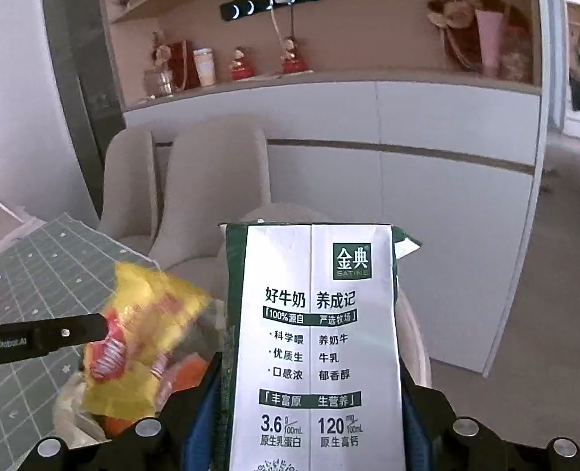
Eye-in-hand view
| true distance the spot at pixel x=235, y=76 to the spot at pixel x=347, y=431 | 144.2 centimetres |
| depth to the spot at pixel x=235, y=76 | 132.1 centimetres |
| measured depth of the spot at pixel x=415, y=55 | 97.0 centimetres |
| more distant of the spot at pixel x=529, y=351 / the spot at pixel x=42, y=119 | the spot at pixel x=42, y=119 |
| deeper object, the spot at pixel x=186, y=71 vs the spot at pixel x=347, y=431 | the spot at pixel x=186, y=71 |
| distance camera to the spot at pixel x=200, y=222 | 109.3 centimetres |
